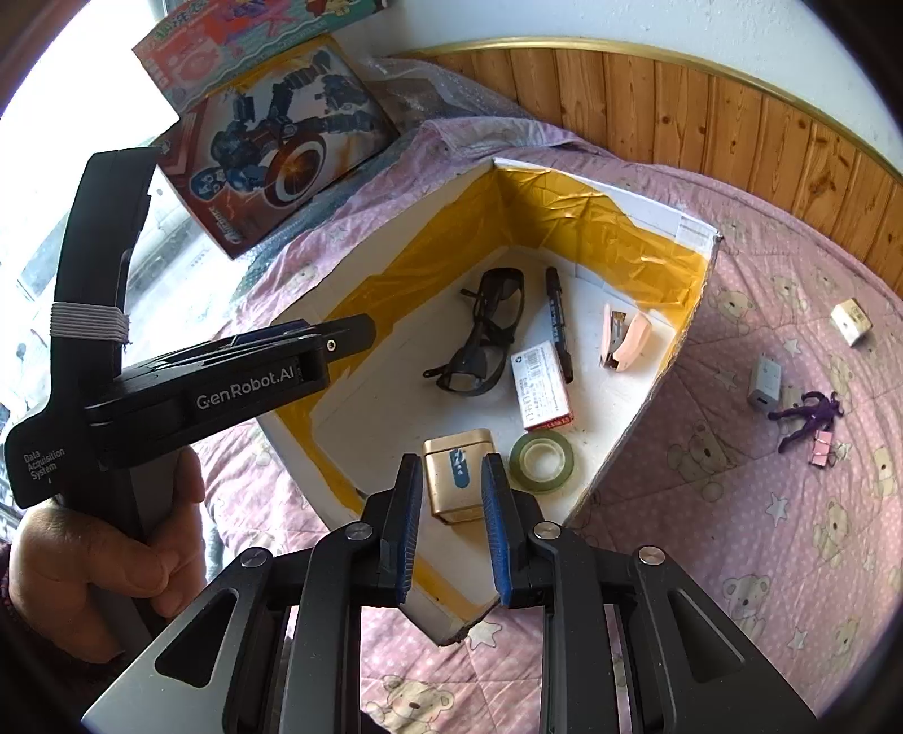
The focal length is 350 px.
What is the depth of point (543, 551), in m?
0.073
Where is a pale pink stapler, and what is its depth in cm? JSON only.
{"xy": [624, 339], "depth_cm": 26.6}
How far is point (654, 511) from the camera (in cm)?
20.7
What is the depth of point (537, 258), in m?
0.358
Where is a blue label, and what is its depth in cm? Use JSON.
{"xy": [457, 472], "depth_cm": 21.3}
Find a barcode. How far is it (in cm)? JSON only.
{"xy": [539, 387], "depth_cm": 26.2}
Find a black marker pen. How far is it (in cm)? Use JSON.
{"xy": [559, 322], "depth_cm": 30.1}
